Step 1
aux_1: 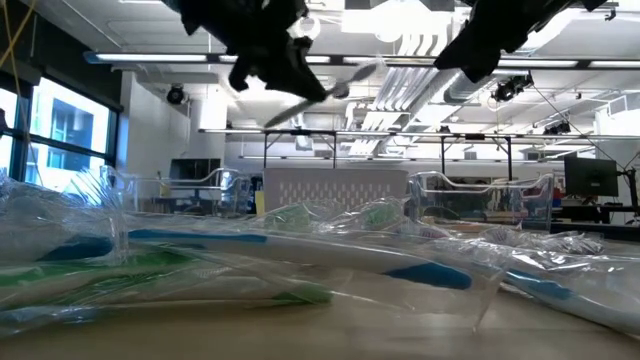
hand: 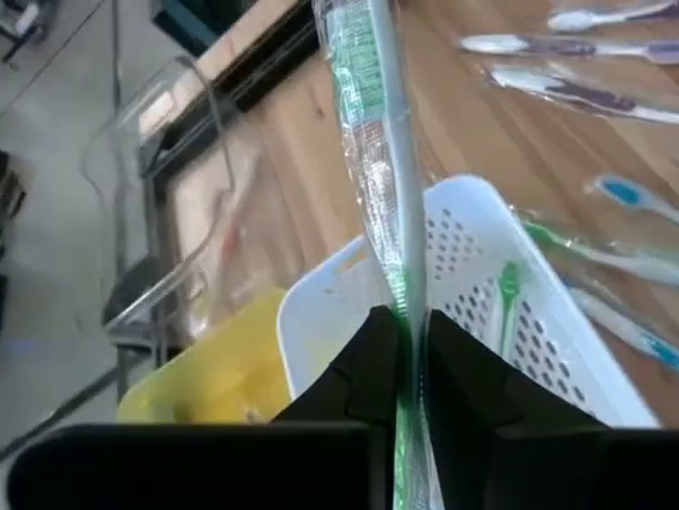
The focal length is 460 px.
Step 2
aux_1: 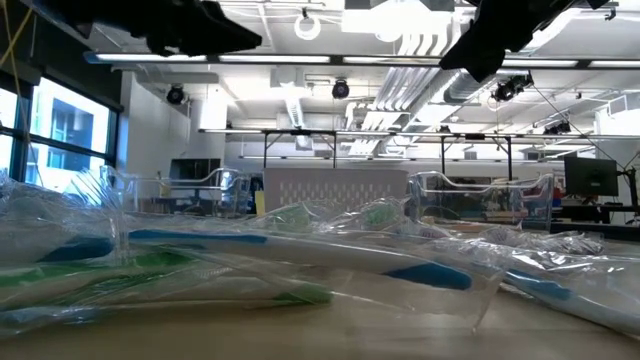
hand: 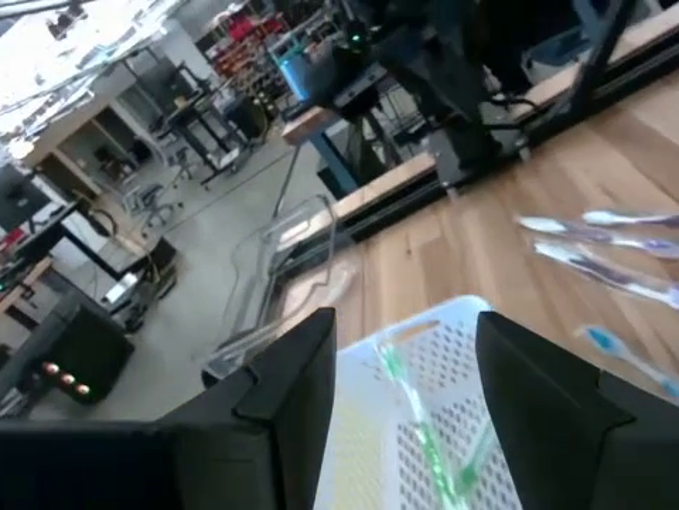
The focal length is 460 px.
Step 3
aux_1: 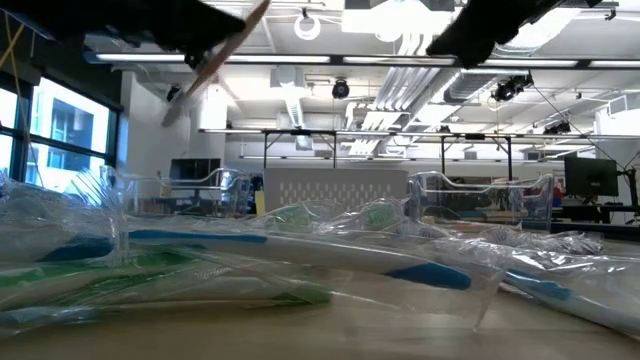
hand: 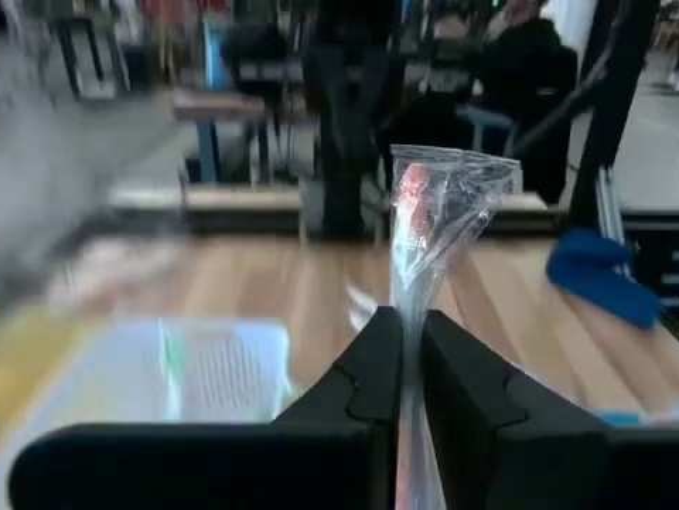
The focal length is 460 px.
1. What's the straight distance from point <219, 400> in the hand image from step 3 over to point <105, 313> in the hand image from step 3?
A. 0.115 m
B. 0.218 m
B
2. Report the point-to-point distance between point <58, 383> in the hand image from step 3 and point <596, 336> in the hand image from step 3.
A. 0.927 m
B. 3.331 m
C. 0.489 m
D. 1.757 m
C
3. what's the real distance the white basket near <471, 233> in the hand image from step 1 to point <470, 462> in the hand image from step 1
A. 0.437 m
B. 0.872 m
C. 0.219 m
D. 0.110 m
C
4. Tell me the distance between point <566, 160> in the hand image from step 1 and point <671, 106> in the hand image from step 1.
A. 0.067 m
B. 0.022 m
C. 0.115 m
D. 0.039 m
A
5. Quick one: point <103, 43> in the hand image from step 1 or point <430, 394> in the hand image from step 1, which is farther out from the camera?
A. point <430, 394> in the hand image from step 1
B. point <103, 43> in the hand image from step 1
B
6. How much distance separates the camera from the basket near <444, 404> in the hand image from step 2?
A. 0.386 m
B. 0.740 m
A
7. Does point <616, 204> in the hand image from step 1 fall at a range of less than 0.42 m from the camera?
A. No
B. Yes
B
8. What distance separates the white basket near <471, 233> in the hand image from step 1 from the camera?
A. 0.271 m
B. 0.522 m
A
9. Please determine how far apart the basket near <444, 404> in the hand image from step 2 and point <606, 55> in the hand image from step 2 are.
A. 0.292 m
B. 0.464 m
B
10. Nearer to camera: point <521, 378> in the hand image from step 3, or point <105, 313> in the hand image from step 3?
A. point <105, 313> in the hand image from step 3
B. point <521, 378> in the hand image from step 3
B
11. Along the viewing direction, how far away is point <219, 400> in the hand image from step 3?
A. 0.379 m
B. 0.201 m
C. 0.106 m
A
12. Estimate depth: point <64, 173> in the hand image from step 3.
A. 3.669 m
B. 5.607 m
A
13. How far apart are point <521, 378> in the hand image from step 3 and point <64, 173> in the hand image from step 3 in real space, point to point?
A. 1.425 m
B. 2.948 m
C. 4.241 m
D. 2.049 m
C
